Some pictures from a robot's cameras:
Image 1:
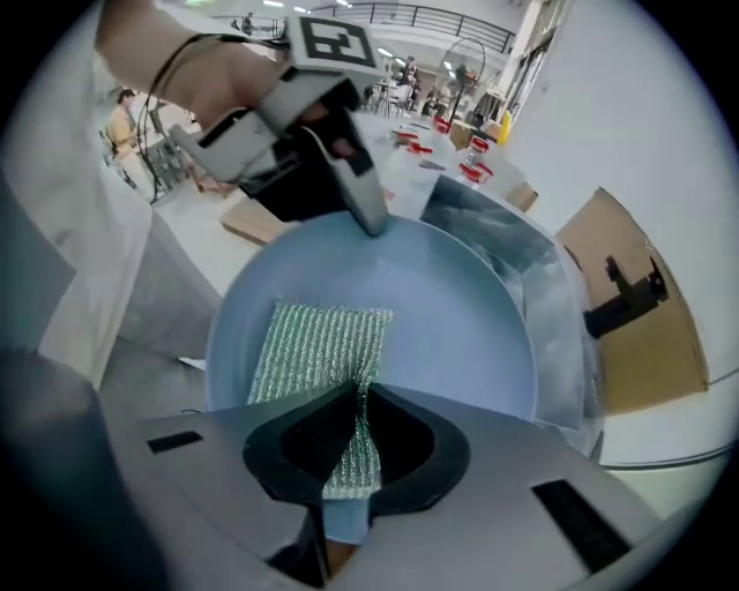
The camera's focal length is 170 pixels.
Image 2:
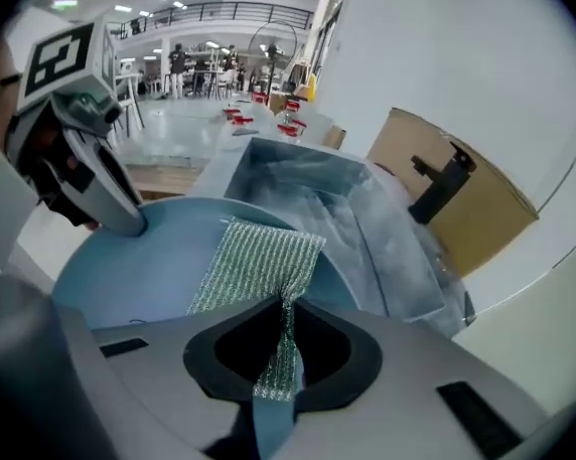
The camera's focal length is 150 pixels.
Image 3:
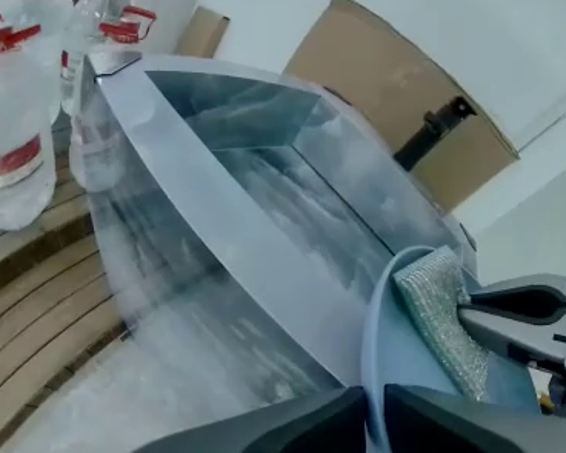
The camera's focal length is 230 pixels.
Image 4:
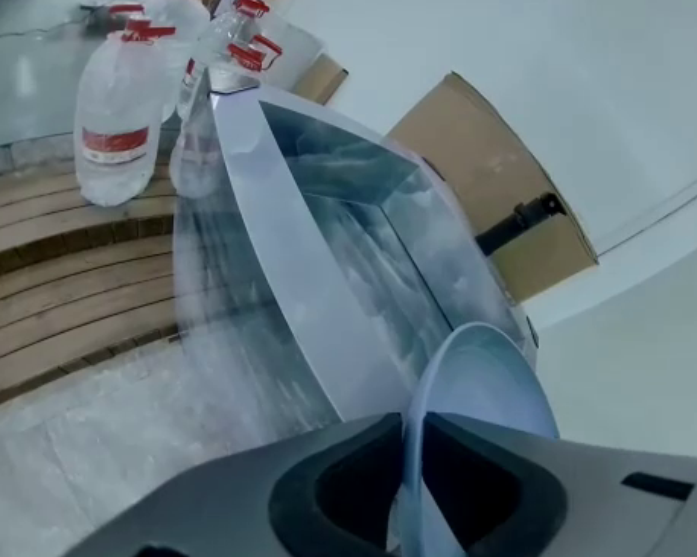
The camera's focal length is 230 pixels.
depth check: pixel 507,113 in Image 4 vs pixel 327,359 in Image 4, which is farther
pixel 507,113 in Image 4
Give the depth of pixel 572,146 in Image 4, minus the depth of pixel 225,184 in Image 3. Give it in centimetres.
15.9cm
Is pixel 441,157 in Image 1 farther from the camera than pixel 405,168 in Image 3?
yes
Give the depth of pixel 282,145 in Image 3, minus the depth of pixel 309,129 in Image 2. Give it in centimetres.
-46.4cm
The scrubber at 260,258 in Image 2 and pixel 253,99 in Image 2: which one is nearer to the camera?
the scrubber at 260,258 in Image 2
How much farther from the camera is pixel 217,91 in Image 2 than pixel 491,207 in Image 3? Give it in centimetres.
211.8cm
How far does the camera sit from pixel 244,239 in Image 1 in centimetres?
143.3cm
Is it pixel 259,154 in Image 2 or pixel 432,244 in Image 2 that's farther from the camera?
pixel 259,154 in Image 2
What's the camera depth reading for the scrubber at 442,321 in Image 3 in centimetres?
13.1cm
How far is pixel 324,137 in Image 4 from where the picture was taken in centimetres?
28.3cm
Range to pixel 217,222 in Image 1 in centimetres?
147.1cm
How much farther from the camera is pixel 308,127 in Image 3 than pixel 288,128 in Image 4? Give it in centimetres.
24.3cm
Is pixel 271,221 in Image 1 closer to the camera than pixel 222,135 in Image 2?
no
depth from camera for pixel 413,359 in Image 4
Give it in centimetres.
32.3cm
